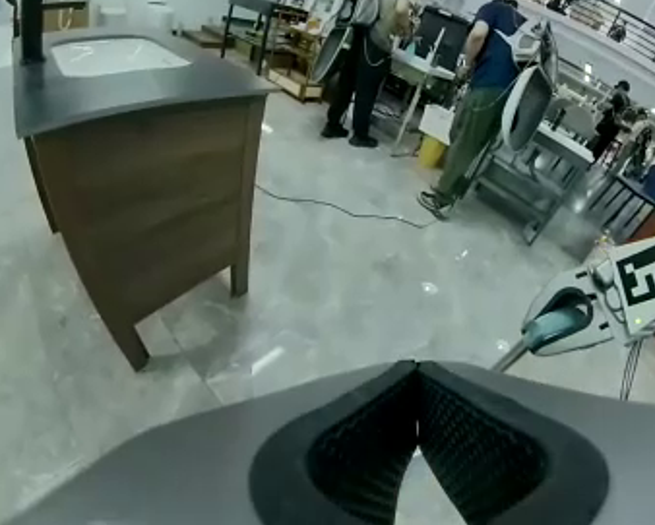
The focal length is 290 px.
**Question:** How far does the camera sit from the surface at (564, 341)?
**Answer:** ~270 mm

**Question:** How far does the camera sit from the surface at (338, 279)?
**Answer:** ~1239 mm

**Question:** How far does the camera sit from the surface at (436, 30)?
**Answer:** ~1967 mm

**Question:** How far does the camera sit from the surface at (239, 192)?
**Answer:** ~760 mm

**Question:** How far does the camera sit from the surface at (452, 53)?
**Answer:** ~2084 mm

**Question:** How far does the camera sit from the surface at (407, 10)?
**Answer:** ~1423 mm

